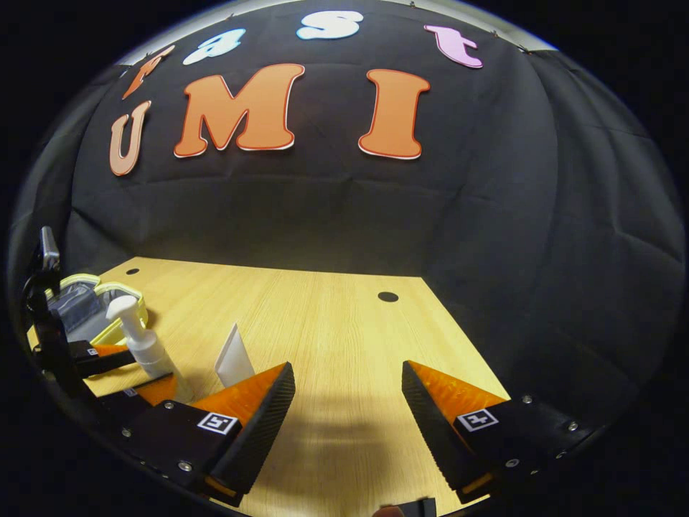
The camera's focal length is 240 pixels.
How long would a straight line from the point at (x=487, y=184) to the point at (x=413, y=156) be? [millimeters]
240 mm

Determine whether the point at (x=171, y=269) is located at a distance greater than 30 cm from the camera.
yep

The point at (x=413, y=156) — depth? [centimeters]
51.1 cm

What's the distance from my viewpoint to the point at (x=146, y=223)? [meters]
0.560 m

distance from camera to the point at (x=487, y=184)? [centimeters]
53.7 cm

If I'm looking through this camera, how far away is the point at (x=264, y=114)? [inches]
17.0 in

